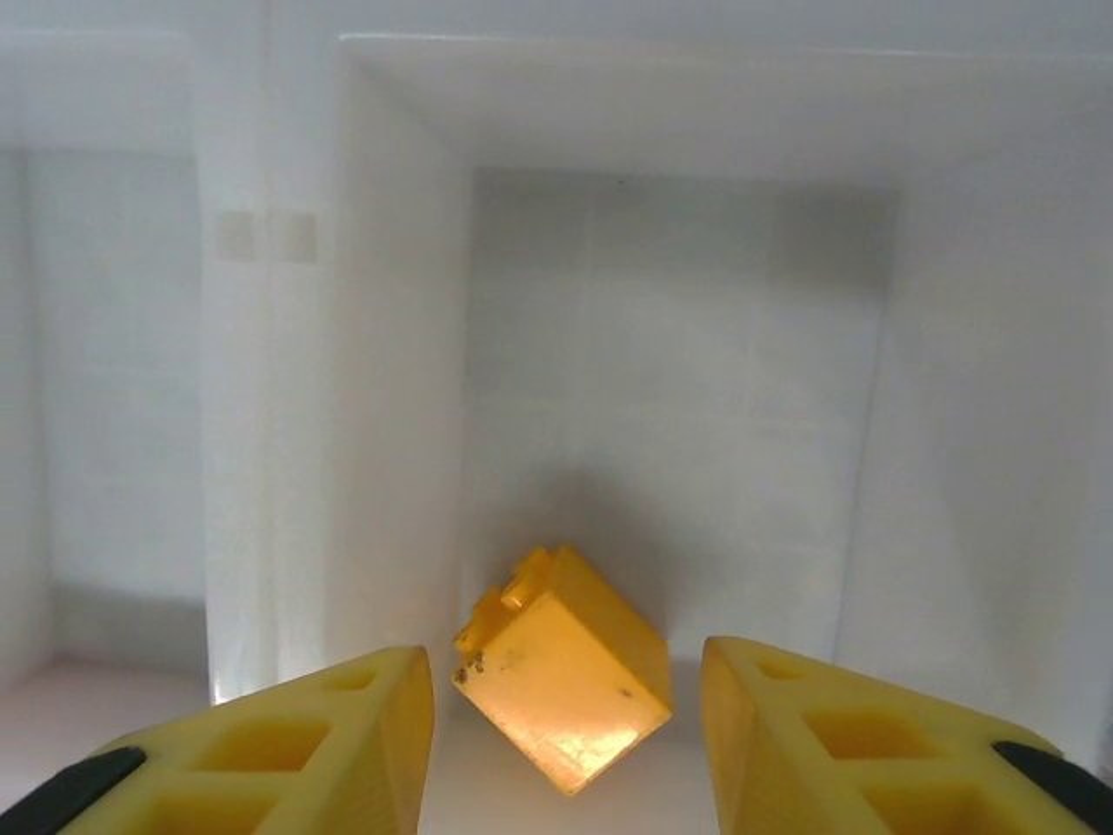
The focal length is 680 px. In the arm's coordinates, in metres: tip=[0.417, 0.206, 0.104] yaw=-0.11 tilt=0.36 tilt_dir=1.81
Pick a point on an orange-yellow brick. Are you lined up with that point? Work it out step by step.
Orange-yellow brick: at (566, 693)
Where the gripper would land: (604, 523)
Error right in the image ~ -0.007 m
Error up in the image ~ -0.029 m
Image right, in the arm's axes = (cos(yaw), sin(yaw)) = (cos(-0.11), sin(-0.11)) = (0.994, -0.110)
Image up, in the arm's axes = (-sin(yaw), cos(yaw)) = (0.110, 0.994)
Move = error right * image right + error up * image up = -0.007 * (0.994, -0.110) + (-0.029) * (0.110, 0.994) = (-0.010, -0.028) m
Goal = tip + move = (0.417, 0.206) + (-0.010, -0.028) = (0.407, 0.178) m
Length of the move = sqrt((-0.010)**2 + (-0.028)**2) = 0.030 m
Lined up (within 0.02 m)? 0.030 >= 0.02, so no
